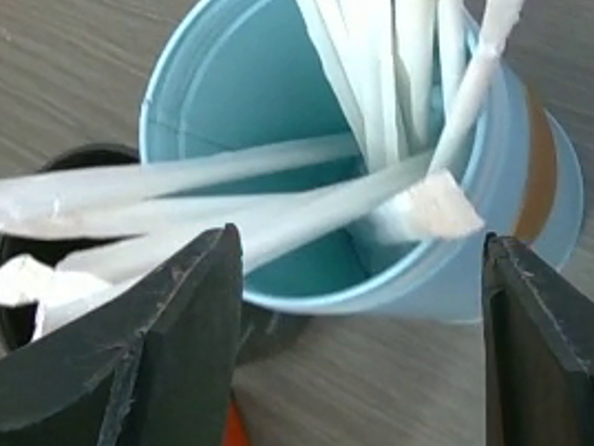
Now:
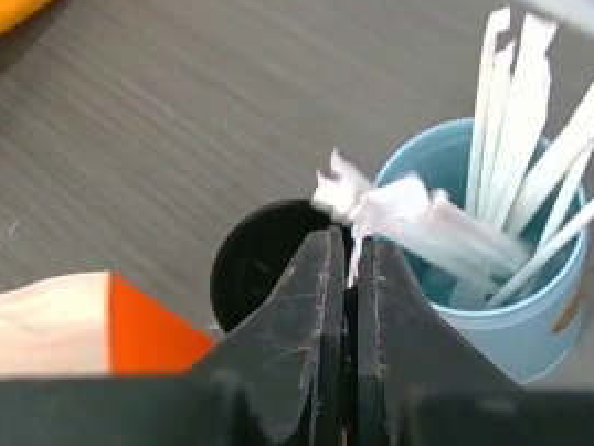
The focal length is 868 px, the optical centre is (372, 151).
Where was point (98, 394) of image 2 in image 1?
on the gripper
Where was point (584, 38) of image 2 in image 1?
out of view
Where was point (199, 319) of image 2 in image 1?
hidden
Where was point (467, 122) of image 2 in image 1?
out of view
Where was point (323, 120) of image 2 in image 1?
out of view
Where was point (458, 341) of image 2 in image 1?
on the gripper
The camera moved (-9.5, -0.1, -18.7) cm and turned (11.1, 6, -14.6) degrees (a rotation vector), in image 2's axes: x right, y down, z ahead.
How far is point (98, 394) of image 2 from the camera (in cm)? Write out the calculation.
Match in image 1: it moves with the camera, so can't triangulate
Depth ≈ 3.4 cm
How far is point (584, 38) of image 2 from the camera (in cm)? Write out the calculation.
Match in image 1: out of view, so can't triangulate
Depth ≈ 63.3 cm
